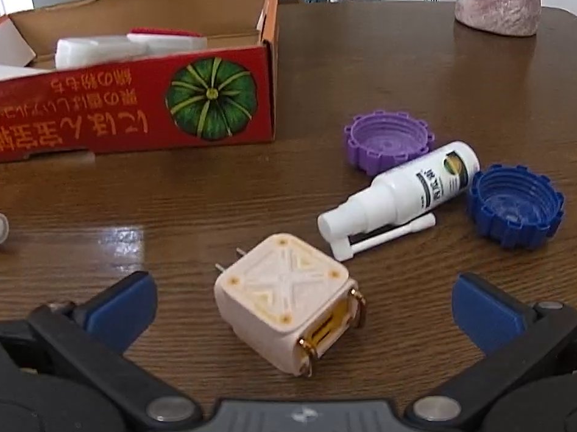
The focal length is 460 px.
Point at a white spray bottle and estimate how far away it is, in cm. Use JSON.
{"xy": [403, 199], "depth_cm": 21.9}
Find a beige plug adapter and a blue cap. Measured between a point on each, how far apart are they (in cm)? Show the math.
Beige plug adapter: pixel (290, 302), depth: about 15.9 cm
Blue cap: pixel (515, 205), depth: about 23.0 cm
Offset across the image: about 12.4 cm
Depth offset = 23.0 - 15.9 = 7.1 cm
Distance = sqrt(offset across the image^2 + depth offset^2) = sqrt(12.4^2 + 7.1^2) = 14.3 cm
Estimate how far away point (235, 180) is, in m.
0.272
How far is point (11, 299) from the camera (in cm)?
19.4
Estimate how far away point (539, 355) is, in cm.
6.7
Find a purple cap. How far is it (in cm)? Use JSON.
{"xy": [387, 141], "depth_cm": 27.2}
